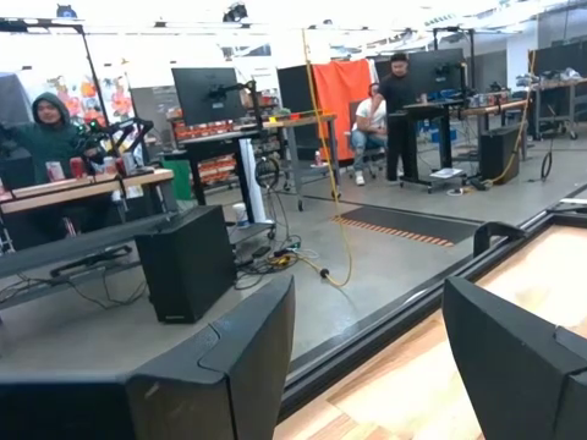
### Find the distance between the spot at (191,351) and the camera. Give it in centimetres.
About 6.6 cm.

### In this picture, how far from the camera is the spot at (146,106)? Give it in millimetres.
I'd say 4507 mm.

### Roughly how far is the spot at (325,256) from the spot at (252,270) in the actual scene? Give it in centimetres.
My estimate is 57.0 cm.

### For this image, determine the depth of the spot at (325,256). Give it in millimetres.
About 3003 mm from the camera.

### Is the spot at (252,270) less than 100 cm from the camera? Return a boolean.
false

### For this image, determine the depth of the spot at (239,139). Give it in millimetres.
Its depth is about 3335 mm.

